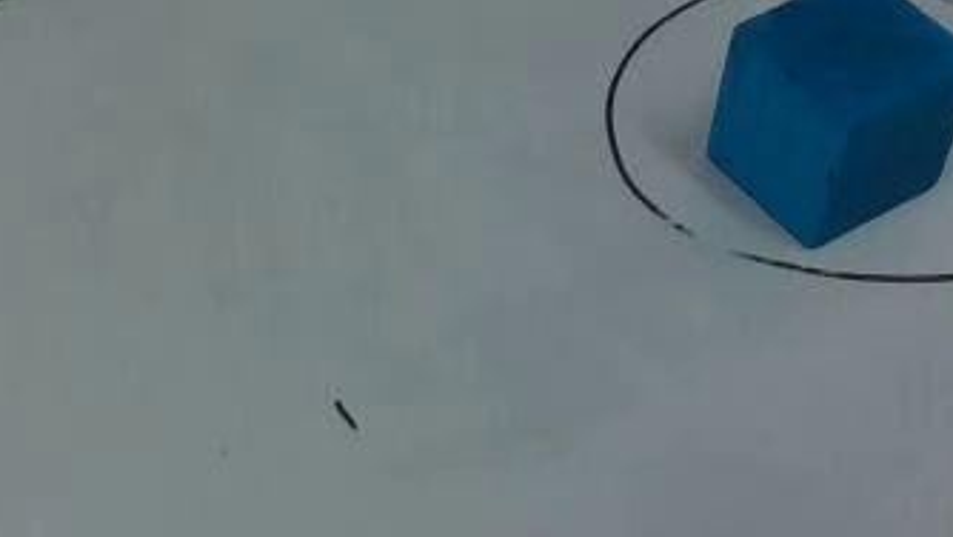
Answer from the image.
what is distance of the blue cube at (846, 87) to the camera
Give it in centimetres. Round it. 48 cm.
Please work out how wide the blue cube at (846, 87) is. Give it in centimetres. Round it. 7 cm.
